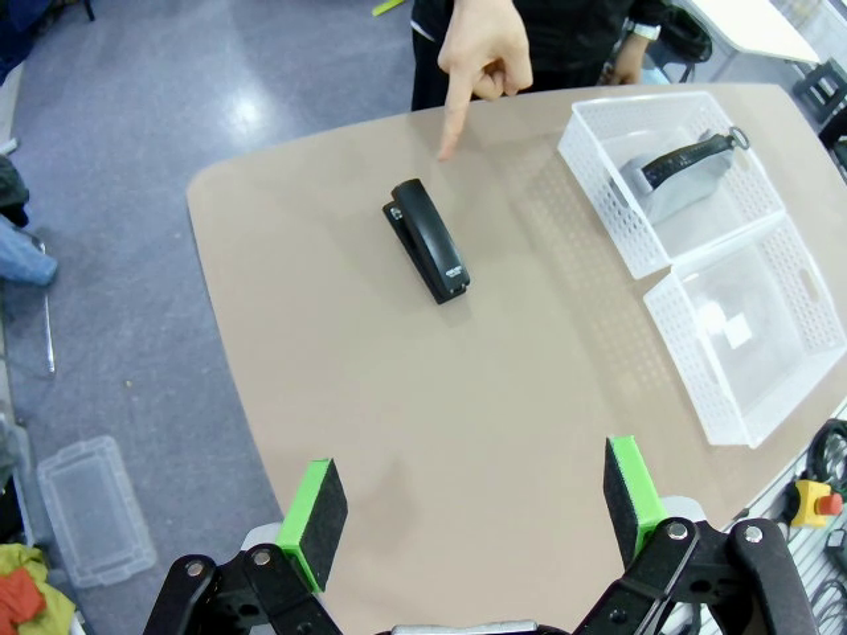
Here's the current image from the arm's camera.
From the camera, how far is the black stapler in mm? Number only.
=> 437
Estimate the physical length of the black stapler from the picture. (Unit: mm) Number only.
=> 118
